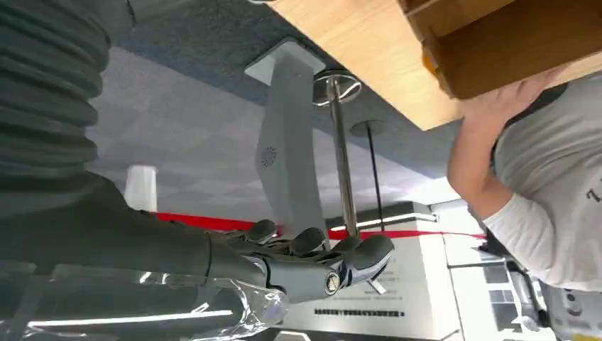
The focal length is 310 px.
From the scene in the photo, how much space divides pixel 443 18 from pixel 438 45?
20 mm

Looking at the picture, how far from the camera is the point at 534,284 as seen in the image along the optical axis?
1.716 m

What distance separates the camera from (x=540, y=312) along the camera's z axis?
1.641 metres

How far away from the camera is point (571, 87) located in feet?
2.166

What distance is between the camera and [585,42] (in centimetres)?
18.9

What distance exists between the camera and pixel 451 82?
0.236m

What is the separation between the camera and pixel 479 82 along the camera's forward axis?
8.75 inches

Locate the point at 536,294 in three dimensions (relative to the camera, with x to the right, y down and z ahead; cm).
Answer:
(129.7, 67.3, 167.9)

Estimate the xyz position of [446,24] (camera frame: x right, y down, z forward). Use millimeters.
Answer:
(116, -118, 243)

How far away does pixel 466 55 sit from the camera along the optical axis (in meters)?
0.235

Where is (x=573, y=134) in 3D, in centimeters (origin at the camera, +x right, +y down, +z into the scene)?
(56.9, -8.0, 63.6)

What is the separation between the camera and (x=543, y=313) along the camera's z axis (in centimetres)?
163.7

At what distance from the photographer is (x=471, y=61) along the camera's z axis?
231 millimetres
